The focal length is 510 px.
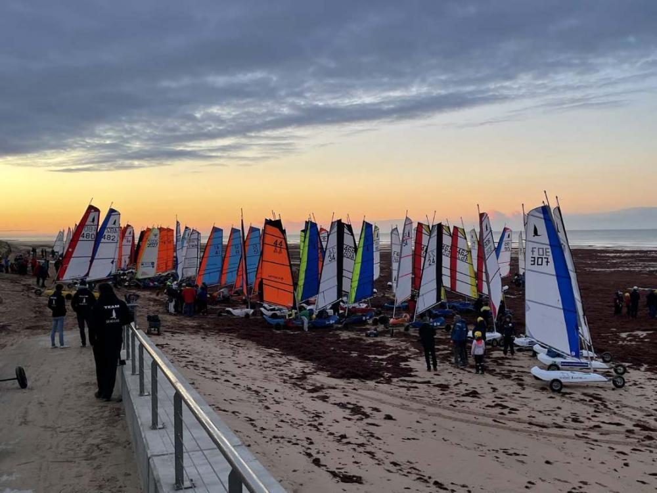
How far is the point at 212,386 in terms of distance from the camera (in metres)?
10.2

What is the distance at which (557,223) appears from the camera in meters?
14.0

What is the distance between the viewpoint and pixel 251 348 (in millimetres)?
16234

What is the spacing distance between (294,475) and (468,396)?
6.49m

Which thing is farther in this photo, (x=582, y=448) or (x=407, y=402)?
(x=407, y=402)

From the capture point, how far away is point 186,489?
12.8ft

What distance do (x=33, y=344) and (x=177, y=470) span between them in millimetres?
11244

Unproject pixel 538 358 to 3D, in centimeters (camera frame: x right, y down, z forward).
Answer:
(588, 314, 1415)

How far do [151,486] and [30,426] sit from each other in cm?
316

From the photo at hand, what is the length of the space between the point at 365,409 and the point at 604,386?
21.7 feet

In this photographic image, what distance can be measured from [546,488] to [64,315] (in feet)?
35.4

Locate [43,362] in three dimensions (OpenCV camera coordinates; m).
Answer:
(-5.96, 2.42, 10.55)

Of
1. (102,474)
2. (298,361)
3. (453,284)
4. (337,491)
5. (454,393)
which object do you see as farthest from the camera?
(453,284)

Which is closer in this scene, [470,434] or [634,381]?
[470,434]

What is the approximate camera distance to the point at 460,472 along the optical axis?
748cm

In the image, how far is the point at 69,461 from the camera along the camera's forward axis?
538cm

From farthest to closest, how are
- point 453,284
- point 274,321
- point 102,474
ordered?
point 453,284 > point 274,321 > point 102,474

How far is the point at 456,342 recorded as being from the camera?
48.6 ft

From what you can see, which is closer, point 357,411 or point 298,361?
point 357,411

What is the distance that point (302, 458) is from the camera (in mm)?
7129

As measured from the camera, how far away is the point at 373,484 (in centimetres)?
662

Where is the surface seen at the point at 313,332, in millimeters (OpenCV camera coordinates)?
(-626, 3478, 20484)

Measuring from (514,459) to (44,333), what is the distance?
13640 millimetres
